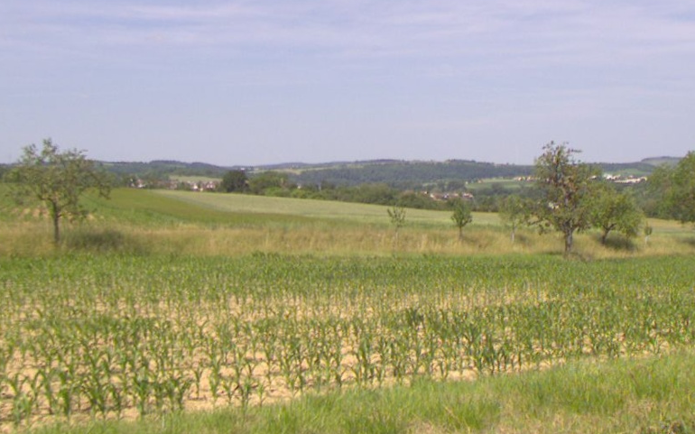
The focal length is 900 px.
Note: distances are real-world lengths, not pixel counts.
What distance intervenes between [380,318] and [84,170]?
24905 millimetres

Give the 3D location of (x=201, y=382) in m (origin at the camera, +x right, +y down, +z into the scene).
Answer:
(-1.72, 1.88, 10.58)

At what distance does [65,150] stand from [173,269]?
1420cm

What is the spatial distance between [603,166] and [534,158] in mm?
3920

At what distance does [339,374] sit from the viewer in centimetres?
1004

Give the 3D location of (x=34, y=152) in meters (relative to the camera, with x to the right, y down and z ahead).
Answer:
(-13.57, -2.72, 39.01)

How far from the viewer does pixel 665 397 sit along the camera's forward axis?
9.55 metres

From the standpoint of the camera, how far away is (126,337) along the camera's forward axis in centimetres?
1247

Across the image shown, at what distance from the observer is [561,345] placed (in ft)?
45.8

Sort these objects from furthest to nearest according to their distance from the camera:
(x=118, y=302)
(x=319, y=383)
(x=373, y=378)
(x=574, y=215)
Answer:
(x=574, y=215) → (x=118, y=302) → (x=373, y=378) → (x=319, y=383)

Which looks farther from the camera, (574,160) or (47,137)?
(574,160)

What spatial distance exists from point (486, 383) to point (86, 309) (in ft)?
29.4

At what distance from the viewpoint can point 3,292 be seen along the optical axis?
19207mm

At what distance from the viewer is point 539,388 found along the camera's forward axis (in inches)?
359

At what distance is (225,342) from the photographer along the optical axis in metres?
11.9

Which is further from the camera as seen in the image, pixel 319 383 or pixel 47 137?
pixel 47 137

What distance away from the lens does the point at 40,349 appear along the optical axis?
440 inches

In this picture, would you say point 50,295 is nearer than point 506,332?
No

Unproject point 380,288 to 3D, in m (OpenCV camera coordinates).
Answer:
(0.86, 1.77, 23.06)

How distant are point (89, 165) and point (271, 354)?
91.2 feet

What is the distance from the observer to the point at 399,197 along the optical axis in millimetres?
59396

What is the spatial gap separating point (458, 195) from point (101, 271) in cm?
4434

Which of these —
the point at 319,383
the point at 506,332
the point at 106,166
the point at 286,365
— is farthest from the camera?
the point at 106,166
